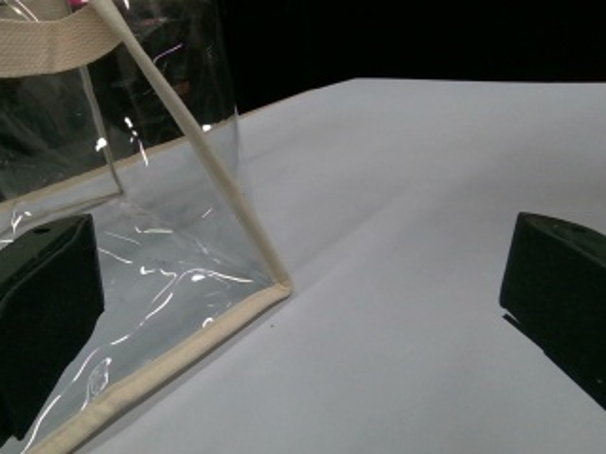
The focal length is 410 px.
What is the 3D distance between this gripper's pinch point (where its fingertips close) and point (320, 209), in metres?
0.209

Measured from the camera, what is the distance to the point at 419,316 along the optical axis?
8.24 inches

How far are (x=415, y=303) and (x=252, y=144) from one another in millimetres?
313

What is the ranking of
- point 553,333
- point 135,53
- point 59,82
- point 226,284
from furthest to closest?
point 59,82
point 226,284
point 135,53
point 553,333

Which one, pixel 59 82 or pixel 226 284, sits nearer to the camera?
pixel 226 284

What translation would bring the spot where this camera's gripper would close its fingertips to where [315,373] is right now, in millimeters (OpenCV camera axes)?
(4, 63, 72)

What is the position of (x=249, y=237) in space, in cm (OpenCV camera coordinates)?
(-3.0, 0.6, 22.5)

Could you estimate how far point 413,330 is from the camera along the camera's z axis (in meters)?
0.202

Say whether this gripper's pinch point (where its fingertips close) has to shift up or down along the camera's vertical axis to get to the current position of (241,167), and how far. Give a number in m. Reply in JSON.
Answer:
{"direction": "up", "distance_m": 0.062}

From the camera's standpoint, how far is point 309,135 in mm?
480

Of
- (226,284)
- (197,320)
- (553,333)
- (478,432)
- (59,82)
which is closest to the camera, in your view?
(553,333)

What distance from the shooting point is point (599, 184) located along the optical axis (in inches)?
12.36

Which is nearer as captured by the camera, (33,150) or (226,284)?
(226,284)

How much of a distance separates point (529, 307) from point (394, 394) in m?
0.099

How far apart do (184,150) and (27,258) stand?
44.1cm

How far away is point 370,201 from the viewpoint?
1.065 feet

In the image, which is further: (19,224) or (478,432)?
(19,224)

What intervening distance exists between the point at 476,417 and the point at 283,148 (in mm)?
343

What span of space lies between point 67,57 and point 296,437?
205mm

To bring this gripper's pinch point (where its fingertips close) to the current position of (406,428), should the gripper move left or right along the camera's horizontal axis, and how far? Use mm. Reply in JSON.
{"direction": "right", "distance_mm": 37}

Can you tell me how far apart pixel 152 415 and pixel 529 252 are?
157 mm

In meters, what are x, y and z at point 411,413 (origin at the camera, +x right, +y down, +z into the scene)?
(0.042, 0.073, 0.163)

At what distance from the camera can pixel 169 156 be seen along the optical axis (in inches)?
18.54

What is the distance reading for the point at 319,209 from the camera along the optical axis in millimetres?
320

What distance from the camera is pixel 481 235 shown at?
0.881 feet

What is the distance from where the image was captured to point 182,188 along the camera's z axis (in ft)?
1.263

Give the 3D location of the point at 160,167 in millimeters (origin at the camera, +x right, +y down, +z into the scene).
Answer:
(-157, -66, 441)
